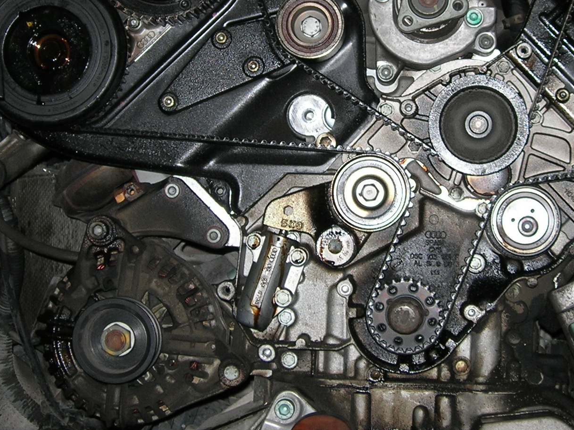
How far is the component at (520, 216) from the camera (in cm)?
123.5
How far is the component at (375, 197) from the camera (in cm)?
123.2
